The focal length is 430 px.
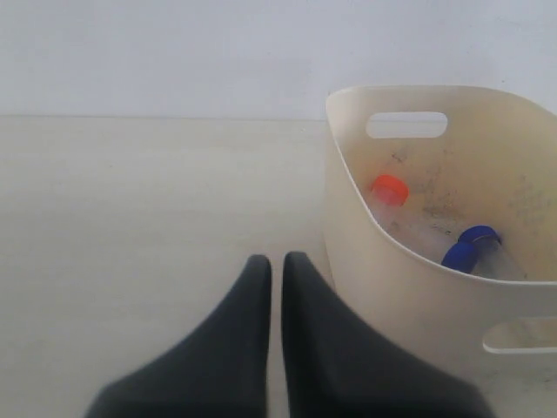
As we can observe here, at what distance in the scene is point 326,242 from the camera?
0.42m

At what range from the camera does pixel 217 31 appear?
23.86 inches

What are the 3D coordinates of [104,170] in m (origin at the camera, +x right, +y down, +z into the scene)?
(-0.220, -0.025, 0.547)

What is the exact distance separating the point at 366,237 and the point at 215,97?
45.7cm

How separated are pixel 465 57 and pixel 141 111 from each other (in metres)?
0.49

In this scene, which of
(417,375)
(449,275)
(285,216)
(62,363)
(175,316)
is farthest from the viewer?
(285,216)

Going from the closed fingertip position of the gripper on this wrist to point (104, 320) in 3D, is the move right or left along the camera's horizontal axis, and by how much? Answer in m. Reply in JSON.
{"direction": "left", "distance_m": 0.141}

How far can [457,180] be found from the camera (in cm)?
46.0

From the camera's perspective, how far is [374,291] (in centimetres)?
27.0

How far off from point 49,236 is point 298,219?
0.26 metres

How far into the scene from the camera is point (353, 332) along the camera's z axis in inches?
3.09

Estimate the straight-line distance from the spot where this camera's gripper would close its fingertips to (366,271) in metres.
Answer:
0.17

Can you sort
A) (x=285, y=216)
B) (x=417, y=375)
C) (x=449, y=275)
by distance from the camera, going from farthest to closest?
(x=285, y=216) > (x=449, y=275) > (x=417, y=375)

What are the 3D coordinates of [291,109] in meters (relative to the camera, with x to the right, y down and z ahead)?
(0.024, -0.126, 0.671)

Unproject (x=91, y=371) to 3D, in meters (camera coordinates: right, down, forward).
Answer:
(-0.133, 0.130, 0.310)

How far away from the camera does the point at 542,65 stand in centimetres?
63.5

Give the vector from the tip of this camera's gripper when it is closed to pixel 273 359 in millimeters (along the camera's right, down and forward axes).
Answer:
(-4, 95, 204)

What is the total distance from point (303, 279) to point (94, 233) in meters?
0.39

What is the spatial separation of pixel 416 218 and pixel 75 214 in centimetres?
36.8

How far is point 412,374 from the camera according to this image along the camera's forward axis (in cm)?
6.2

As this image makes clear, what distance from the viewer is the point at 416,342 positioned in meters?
0.26

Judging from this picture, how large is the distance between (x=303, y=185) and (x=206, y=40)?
0.26m

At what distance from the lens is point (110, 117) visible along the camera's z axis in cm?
67.5

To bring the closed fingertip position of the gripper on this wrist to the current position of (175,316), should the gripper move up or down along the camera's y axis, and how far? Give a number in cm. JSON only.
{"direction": "down", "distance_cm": 7.3}

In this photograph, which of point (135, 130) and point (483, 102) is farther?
point (135, 130)

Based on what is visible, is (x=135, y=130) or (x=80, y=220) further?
(x=135, y=130)
